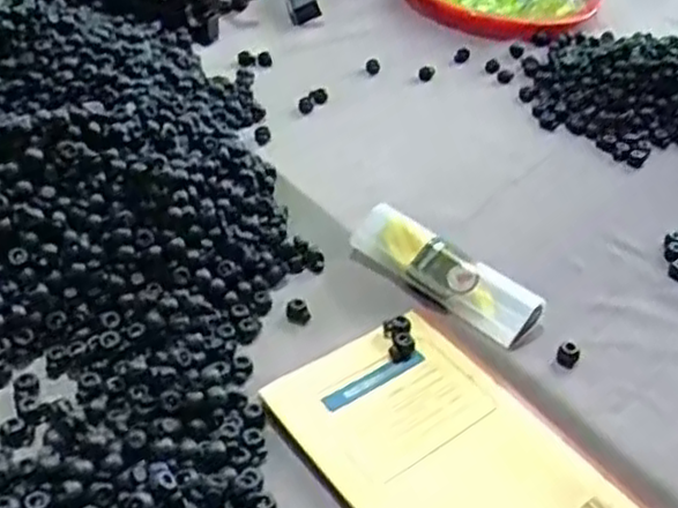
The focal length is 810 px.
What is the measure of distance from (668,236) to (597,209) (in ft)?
0.207

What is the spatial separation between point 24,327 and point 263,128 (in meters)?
0.309

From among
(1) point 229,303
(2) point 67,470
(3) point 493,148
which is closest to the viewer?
(2) point 67,470

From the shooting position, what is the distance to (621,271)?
0.653 meters

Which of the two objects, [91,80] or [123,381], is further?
[91,80]

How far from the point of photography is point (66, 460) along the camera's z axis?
1.519 feet

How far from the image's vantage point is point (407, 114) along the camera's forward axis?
829mm

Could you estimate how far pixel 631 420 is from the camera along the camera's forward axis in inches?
20.49

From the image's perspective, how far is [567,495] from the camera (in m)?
0.491

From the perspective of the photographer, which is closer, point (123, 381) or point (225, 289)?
point (123, 381)

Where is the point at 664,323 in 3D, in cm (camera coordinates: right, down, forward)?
(24.0, 5.1, 59.4)

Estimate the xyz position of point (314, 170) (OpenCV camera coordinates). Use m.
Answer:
(-0.022, -0.078, 0.753)

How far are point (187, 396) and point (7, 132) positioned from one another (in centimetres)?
24.3

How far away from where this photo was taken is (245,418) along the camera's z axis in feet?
1.699

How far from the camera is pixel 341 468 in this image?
488 millimetres

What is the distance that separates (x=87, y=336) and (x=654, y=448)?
1.239 ft

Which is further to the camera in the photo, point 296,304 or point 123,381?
point 296,304

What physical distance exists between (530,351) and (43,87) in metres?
0.479

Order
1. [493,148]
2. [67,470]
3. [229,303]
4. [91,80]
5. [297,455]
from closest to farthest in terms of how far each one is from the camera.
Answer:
1. [67,470]
2. [297,455]
3. [229,303]
4. [91,80]
5. [493,148]

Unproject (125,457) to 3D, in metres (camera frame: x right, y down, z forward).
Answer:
(-0.121, 0.116, 0.467)

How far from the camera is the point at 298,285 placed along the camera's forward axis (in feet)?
2.073

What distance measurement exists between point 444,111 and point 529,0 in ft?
1.028

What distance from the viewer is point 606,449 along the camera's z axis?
0.511 meters
